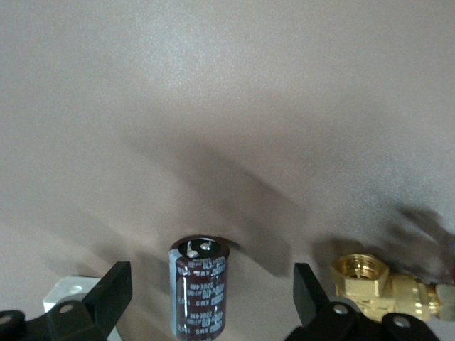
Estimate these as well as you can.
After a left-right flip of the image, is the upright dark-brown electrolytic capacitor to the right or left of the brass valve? right
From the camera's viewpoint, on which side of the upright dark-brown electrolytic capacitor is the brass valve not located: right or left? left
